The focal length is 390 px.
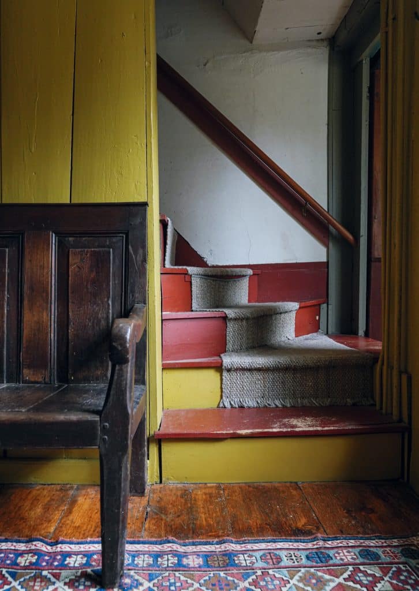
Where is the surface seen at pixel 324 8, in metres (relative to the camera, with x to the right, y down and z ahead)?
(0.64, -1.61, 2.17)

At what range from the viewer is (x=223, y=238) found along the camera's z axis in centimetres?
252

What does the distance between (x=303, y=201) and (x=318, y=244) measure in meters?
0.30

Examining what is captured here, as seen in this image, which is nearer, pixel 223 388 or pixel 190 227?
pixel 223 388

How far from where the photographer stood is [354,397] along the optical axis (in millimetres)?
1698

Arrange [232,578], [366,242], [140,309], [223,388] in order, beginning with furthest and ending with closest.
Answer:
[366,242]
[223,388]
[140,309]
[232,578]

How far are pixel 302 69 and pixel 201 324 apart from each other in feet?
6.13

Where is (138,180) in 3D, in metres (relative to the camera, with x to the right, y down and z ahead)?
(-0.26, -0.43, 1.43)

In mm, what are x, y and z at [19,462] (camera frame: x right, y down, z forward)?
(-725, 637, 1473)

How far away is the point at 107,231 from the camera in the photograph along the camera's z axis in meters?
1.39

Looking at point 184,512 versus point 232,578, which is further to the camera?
point 184,512

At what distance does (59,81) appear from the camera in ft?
4.65

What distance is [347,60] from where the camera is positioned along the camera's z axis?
246cm

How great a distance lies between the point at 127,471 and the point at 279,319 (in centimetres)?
124

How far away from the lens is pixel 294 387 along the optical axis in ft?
5.48

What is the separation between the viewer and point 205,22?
8.25 ft

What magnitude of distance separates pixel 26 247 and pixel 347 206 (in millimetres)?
1948

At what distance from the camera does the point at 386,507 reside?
133 centimetres

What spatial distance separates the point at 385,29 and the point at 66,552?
223 cm

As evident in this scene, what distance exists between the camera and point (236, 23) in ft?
8.13

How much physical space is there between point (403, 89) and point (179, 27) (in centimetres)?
168

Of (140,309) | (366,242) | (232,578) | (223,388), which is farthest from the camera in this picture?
(366,242)

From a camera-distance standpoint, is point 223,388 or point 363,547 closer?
point 363,547
